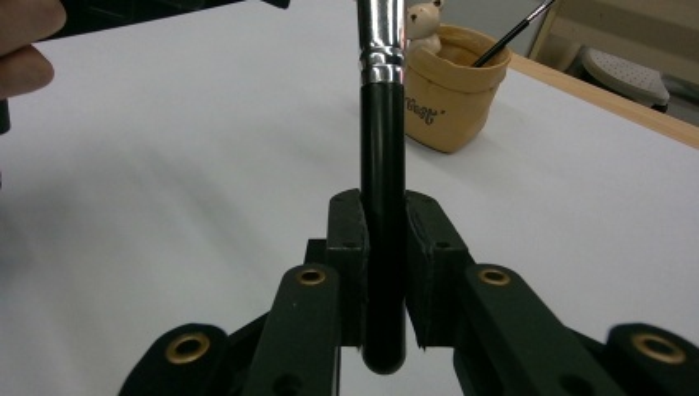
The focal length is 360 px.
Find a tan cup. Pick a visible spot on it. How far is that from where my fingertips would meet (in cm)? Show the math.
Where the fingertips would meet: pixel (377, 218), depth ≈ 11.2 cm
Tan cup: pixel (450, 88), depth ≈ 26.1 cm
Ahead = object depth − fingertip depth = 26.1 − 11.2 = 14.9 cm
Right of the fingertips ≈ 6.6 cm
Down from the fingertips ≈ -8.6 cm
Total distance = √(ahead² + right² + down²) = √(14.9² + 6.6² + (-8.6)²) = 18.4 cm
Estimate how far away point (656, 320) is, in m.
0.207
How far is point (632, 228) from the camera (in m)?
0.256
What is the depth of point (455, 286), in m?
0.068
